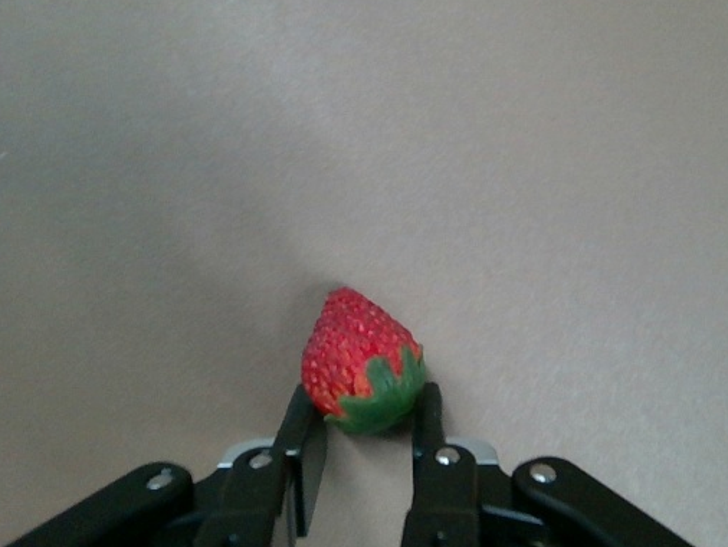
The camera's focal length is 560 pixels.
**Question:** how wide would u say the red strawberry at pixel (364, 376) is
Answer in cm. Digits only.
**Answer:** 3.0

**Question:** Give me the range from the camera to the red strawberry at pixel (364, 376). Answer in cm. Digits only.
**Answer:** 13.4

